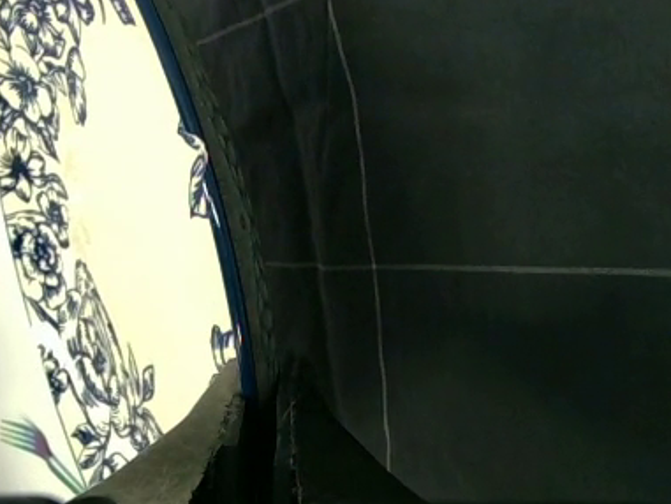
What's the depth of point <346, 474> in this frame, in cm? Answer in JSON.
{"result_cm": 8.3}

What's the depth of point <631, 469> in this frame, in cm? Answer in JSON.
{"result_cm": 16.6}

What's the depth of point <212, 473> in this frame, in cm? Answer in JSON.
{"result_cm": 8.4}

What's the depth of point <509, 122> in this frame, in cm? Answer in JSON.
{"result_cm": 17.5}

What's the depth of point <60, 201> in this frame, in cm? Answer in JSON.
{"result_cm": 24.8}

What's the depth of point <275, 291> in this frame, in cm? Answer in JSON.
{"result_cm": 25.9}

